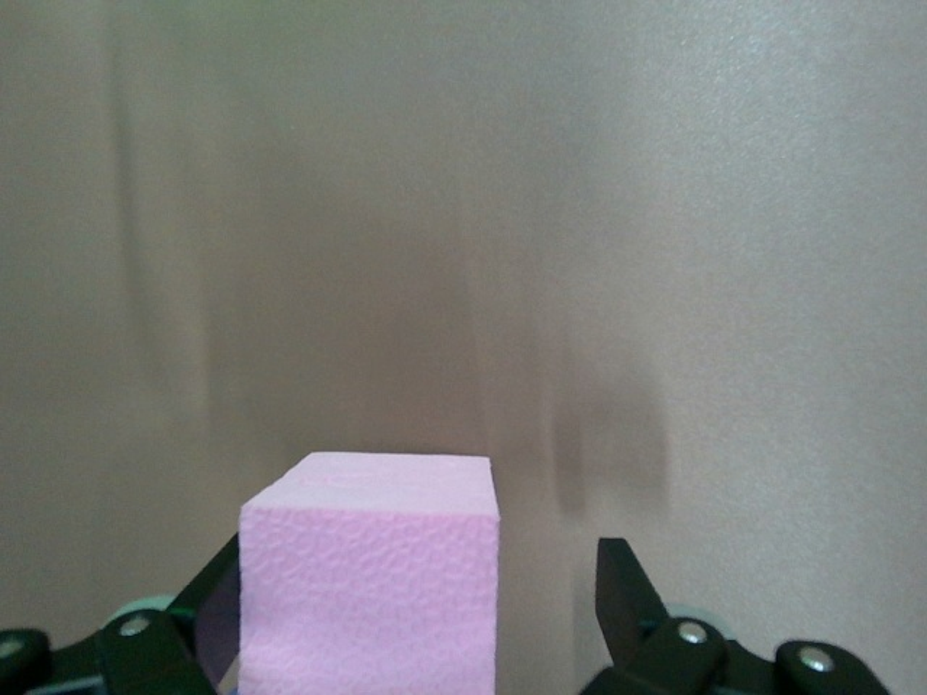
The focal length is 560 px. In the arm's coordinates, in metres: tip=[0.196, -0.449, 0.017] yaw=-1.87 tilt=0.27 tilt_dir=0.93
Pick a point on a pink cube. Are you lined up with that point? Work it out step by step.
Pink cube: at (368, 581)
Spot straight below the gripper: (432, 565)
Gap right in the image ≈ 0.000 m
Gap up in the image ≈ 0.011 m (as if seen from straight overhead; perspective puts the point's pixel below the landing spot)
Image right, in the arm's axes = (cos(yaw), sin(yaw)) = (cos(-1.87), sin(-1.87)) = (-0.295, -0.956)
Image up, in the arm's axes = (-sin(yaw), cos(yaw)) = (0.956, -0.295)
Move = gap right × image right + gap up × image up = 0.000 × (-0.295, -0.956) + 0.011 × (0.956, -0.295) = (0.011, -0.003) m
Goal = tip + move = (0.196, -0.449) + (0.011, -0.003) = (0.207, -0.452) m
Distance to move = √(0.011² + (-0.003)²) = 0.011 m
Lined up (within 0.02 m)? 0.011 < 0.02, so yes
